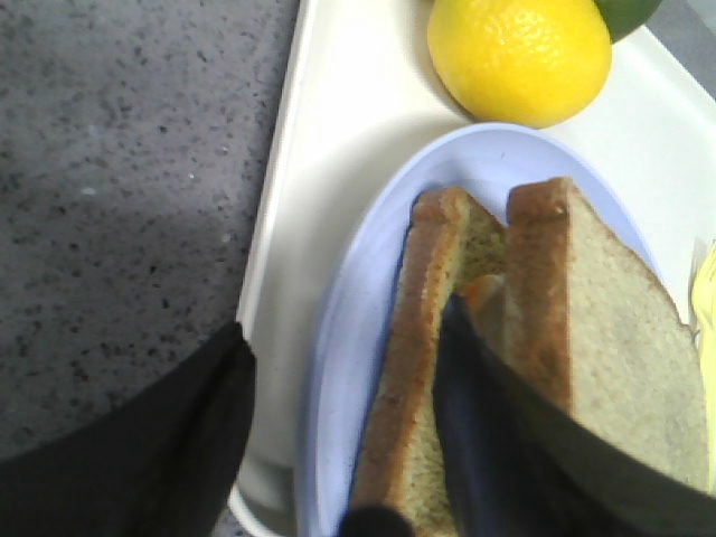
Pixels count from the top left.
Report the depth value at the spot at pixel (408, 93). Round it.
22 cm

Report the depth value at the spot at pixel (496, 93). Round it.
20 cm

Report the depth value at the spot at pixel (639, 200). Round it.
33 cm

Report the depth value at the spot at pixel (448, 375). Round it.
11 cm

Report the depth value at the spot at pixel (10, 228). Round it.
13 cm

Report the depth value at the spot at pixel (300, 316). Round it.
18 cm

